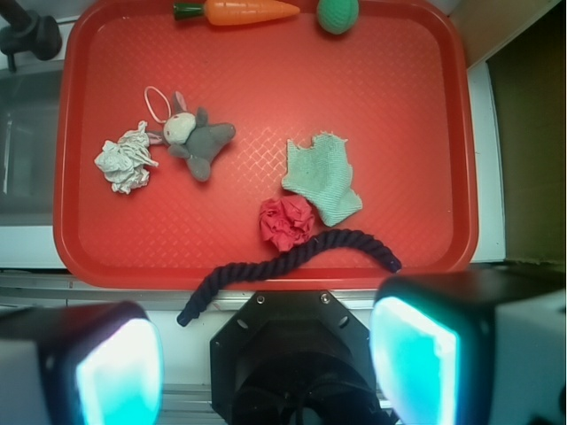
What distance is point 345,139 from the camera at, in inches? Roughly is fine. Tell me briefly.
Answer:
11 inches from the camera.
Report the point-to-point distance between point 198,185 and point 345,139. (Unit: inches) Roughly is fine. Tell me briefly.
Answer:
Looks like 6 inches.
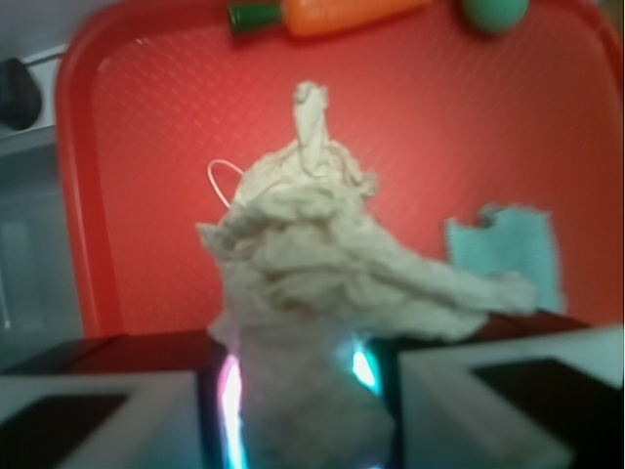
What distance is point 518,213 from the camera at, in inches? Roughly is fine. Tell me briefly.
Answer:
7 inches from the camera.
Report the point-to-point distance between point 323,40 and point 615,289. (Unit: inches) Roughly is fine. Tell me briefly.
Answer:
Looks like 10 inches.
